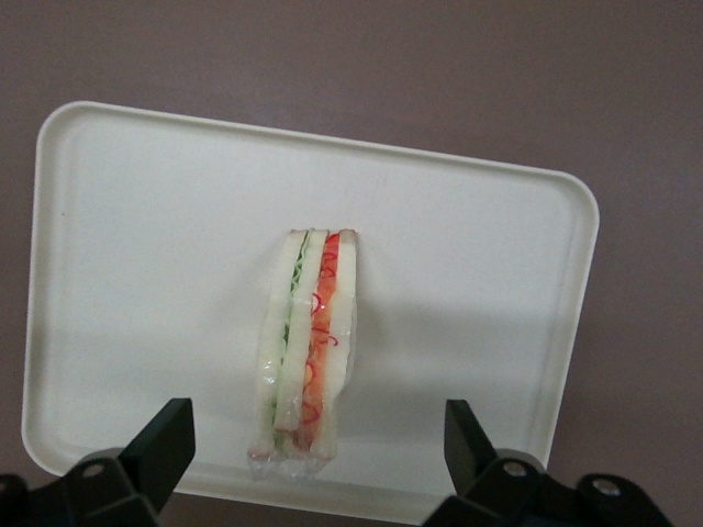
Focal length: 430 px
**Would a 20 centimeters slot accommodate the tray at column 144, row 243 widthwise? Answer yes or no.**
no

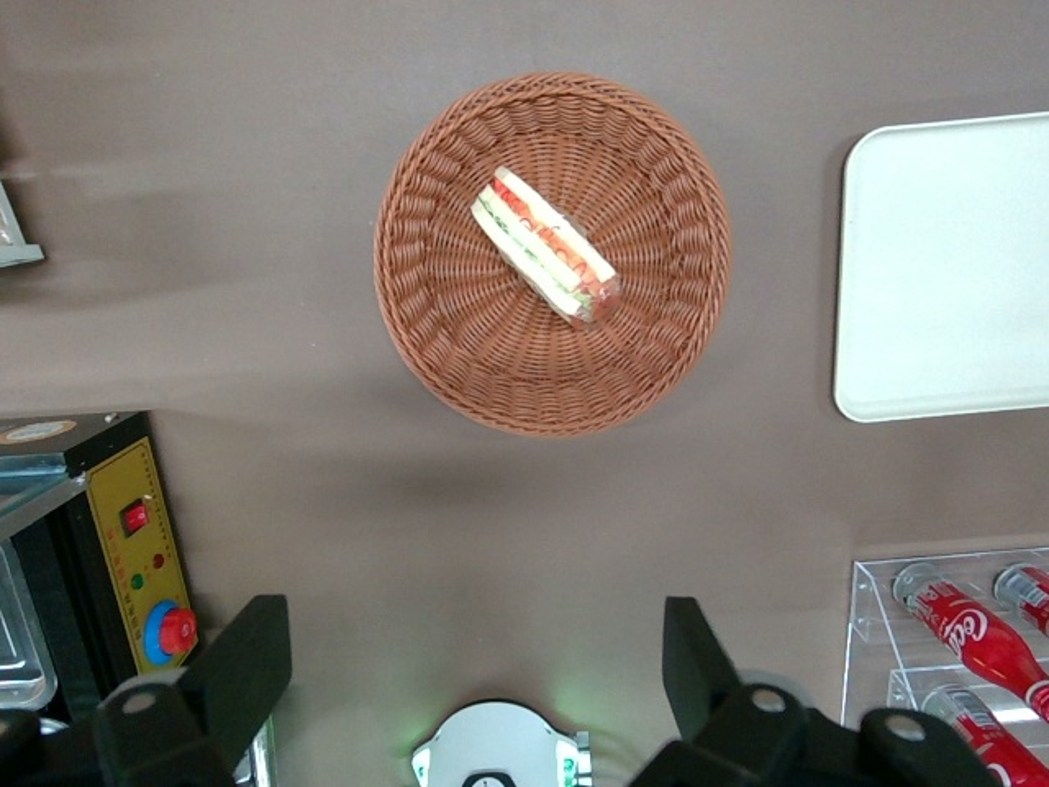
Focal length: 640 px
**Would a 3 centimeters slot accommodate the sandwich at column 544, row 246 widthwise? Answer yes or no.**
no

